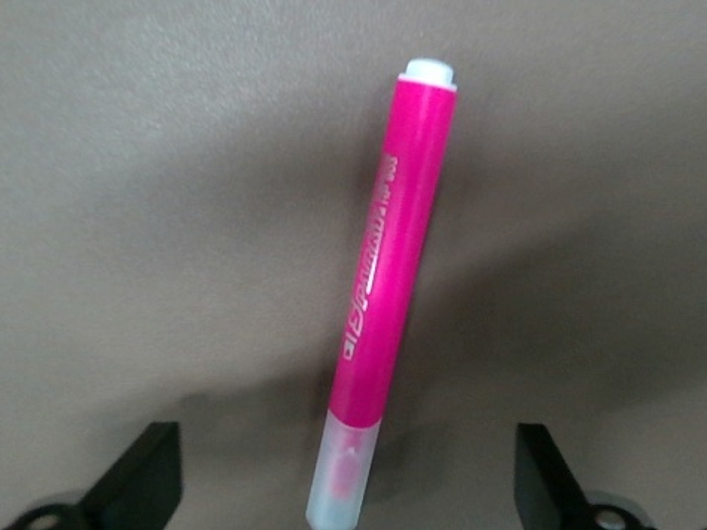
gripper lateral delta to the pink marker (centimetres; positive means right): +0.9
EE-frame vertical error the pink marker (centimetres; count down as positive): -4.3
